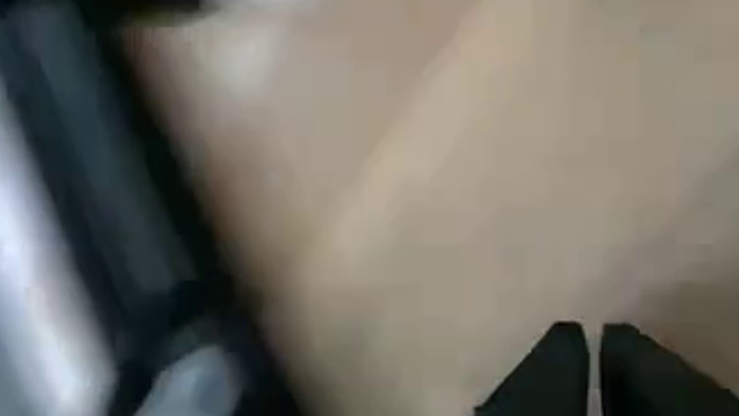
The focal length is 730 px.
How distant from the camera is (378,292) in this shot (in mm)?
174

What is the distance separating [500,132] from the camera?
0.139 metres

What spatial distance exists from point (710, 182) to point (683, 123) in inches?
0.40

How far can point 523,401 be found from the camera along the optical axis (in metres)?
0.073

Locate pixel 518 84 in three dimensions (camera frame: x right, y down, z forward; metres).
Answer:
(0.028, -0.023, 0.134)

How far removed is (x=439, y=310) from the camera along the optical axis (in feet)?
0.517

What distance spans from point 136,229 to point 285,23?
0.068m

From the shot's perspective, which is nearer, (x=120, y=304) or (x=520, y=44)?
(x=520, y=44)

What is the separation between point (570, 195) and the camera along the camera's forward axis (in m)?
0.126

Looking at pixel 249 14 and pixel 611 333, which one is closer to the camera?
pixel 611 333

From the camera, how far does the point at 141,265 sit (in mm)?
206

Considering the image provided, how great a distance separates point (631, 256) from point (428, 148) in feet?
0.174

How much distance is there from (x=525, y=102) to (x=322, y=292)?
0.084 metres

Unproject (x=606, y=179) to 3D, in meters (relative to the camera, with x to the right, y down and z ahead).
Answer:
(0.040, -0.005, 0.120)

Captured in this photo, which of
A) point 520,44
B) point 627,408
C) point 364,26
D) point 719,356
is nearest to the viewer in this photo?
point 627,408

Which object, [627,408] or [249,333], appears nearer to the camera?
[627,408]

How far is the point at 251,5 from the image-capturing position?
0.674 feet

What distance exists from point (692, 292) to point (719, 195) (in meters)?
0.016

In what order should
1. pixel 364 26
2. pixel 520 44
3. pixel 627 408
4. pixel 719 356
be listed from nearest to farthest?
pixel 627 408, pixel 719 356, pixel 520 44, pixel 364 26

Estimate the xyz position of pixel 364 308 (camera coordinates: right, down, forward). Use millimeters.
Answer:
(0, 24, 179)

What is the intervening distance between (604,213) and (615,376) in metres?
0.048

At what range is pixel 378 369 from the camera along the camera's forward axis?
0.177m

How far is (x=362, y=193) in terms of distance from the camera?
0.574ft
